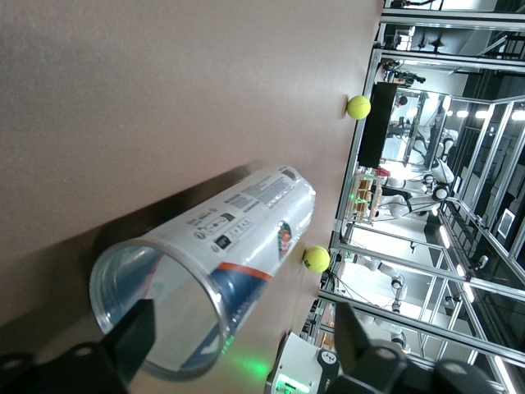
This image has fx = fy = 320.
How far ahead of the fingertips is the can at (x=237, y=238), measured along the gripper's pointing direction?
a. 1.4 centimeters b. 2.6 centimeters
a. 1.4 centimeters
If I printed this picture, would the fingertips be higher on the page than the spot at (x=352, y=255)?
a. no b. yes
a. no
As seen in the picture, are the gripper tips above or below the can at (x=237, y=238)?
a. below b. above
a. below
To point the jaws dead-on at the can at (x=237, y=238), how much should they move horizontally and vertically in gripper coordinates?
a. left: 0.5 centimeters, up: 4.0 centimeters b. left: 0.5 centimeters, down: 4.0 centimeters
a. left: 0.5 centimeters, up: 4.0 centimeters
